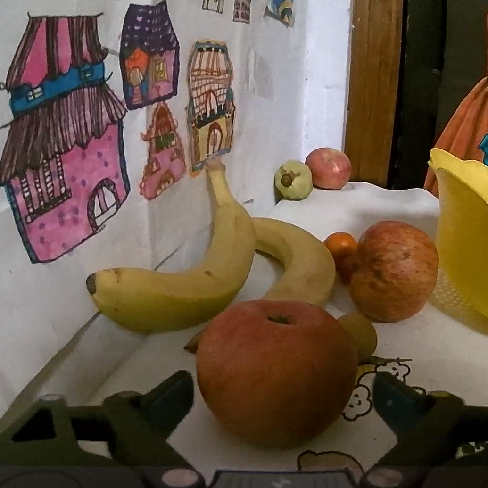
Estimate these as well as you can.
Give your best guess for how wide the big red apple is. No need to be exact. About 3 inches
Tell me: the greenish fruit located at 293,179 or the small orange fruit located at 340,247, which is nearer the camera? The small orange fruit
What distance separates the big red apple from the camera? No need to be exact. About 5 inches
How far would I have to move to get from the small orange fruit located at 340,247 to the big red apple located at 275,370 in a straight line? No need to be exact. About 7 inches
